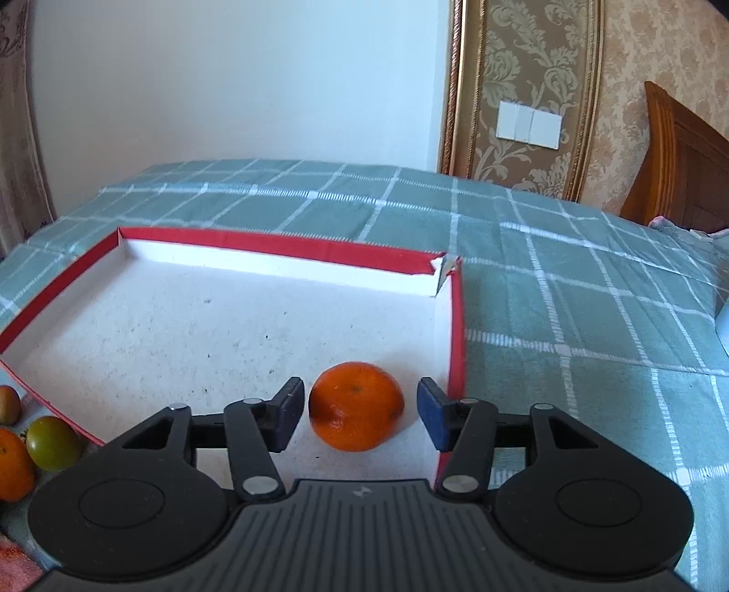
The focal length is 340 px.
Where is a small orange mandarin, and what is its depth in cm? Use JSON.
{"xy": [356, 405], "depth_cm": 14.0}
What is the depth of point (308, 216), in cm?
36.9
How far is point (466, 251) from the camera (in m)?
0.315
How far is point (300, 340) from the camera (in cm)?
21.1
